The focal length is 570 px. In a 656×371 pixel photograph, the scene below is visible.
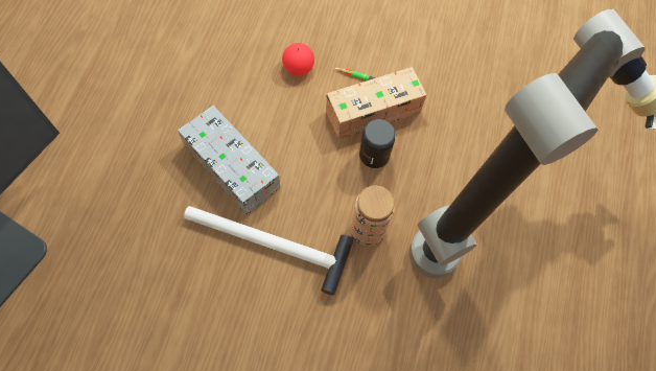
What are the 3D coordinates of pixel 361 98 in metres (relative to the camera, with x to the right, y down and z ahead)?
(0.068, -0.172, 1.137)

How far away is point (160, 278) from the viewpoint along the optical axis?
3.459 ft

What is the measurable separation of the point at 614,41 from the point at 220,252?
74.8 cm

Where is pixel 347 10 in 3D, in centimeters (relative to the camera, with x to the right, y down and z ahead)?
(4.5, -39.9, 130.9)

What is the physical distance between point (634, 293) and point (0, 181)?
1150mm

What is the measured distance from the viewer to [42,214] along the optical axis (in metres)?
1.096

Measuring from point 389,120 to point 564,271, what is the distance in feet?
1.490

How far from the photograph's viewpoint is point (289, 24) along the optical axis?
1.288 meters

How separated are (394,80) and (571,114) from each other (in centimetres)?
56.7

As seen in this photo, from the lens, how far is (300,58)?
1.182 metres

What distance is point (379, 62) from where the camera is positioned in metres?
1.256

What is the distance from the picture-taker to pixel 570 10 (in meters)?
1.332

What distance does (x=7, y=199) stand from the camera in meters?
1.106

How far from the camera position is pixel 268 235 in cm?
106.7

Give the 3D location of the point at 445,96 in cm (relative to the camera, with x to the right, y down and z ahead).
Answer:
(25.4, -19.1, 122.7)

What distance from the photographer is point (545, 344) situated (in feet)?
3.363
